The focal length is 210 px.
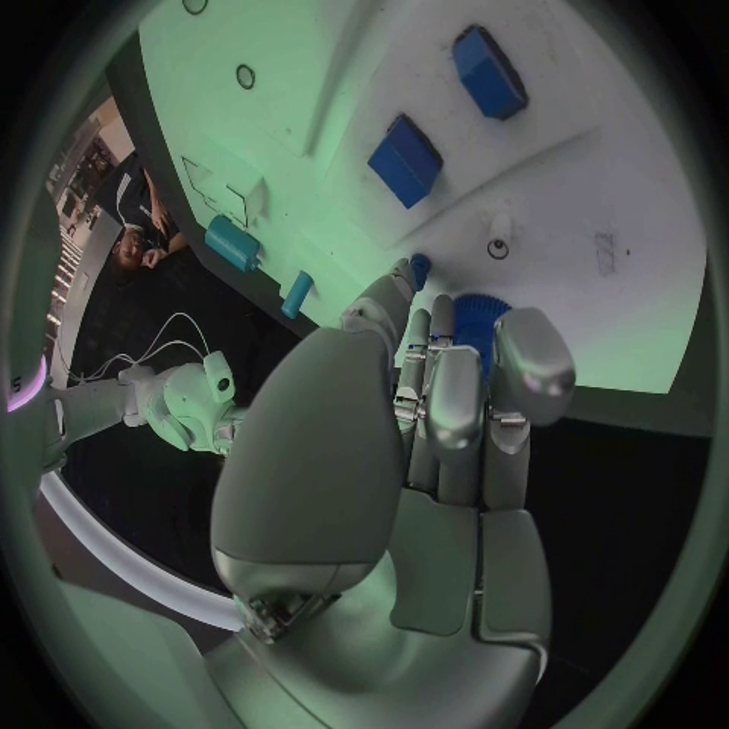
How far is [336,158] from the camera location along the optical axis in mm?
81

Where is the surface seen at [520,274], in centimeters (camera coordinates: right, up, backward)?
(8.1, 3.9, -8.7)

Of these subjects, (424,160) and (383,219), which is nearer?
(424,160)

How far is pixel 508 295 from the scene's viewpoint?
0.10 meters

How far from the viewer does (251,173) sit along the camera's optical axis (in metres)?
0.11

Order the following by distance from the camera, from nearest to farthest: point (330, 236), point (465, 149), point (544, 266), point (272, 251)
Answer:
point (465, 149) < point (544, 266) < point (330, 236) < point (272, 251)

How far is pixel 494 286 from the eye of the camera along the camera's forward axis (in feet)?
0.34

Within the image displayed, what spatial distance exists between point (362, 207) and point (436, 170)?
4.9 centimetres

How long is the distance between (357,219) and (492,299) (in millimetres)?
91

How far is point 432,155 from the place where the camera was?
0.198ft

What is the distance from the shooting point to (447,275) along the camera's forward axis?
0.395ft

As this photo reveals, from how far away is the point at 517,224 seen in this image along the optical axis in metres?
0.07

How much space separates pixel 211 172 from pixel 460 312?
7.89 inches

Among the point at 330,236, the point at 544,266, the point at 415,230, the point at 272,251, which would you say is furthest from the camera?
the point at 272,251

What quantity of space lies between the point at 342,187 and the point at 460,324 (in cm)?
10.1

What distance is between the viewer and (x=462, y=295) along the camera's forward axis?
12.8 cm

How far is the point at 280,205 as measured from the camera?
0.448 ft

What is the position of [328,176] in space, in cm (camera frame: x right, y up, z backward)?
(-2.1, 8.1, -9.2)

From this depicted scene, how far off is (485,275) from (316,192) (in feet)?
0.37

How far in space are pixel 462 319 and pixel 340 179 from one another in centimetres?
10.1

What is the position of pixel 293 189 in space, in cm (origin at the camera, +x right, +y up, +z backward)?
(-5.0, 9.7, -11.6)

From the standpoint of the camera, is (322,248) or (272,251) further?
(272,251)

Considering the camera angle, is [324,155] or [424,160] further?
[324,155]
